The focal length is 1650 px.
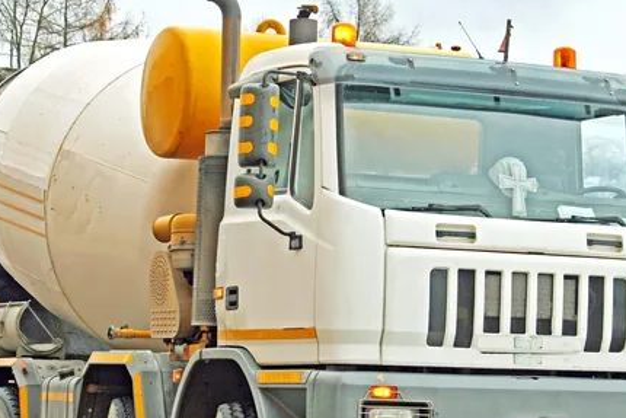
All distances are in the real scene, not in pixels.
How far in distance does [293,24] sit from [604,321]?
293 centimetres

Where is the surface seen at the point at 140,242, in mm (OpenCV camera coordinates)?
(-1117, 217, 10647)

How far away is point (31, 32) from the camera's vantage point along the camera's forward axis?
35.0 metres

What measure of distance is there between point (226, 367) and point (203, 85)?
176 cm

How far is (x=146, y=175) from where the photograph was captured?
10.6 meters

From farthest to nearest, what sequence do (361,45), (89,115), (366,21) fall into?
(366,21) → (89,115) → (361,45)

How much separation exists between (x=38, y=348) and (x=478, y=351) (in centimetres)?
540

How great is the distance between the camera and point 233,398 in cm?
915

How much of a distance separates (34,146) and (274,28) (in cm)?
256

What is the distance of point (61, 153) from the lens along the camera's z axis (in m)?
11.7

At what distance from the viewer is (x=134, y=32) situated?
115 ft

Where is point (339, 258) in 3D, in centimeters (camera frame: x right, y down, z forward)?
(13, 24, 795)

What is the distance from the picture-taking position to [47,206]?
11.9 metres

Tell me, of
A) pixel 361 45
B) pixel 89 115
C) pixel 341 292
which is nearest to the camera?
pixel 341 292

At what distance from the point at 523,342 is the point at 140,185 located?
3.41 meters

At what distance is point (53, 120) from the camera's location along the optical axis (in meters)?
12.1

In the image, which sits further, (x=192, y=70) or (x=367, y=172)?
(x=192, y=70)

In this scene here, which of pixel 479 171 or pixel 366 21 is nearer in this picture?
pixel 479 171

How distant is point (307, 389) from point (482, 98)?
5.88 ft

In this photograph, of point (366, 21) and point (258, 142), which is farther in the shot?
point (366, 21)

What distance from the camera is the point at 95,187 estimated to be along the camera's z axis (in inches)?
441

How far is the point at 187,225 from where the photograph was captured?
9.72 metres

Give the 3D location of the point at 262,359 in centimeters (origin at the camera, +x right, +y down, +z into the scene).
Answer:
(-26, 78, 855)
